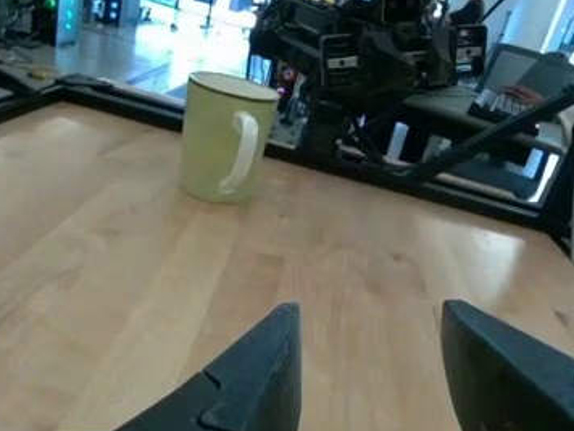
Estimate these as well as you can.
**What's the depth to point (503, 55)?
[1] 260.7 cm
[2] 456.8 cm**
[1] 260.7 cm

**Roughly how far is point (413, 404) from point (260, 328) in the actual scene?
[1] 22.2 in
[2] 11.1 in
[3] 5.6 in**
[2] 11.1 in

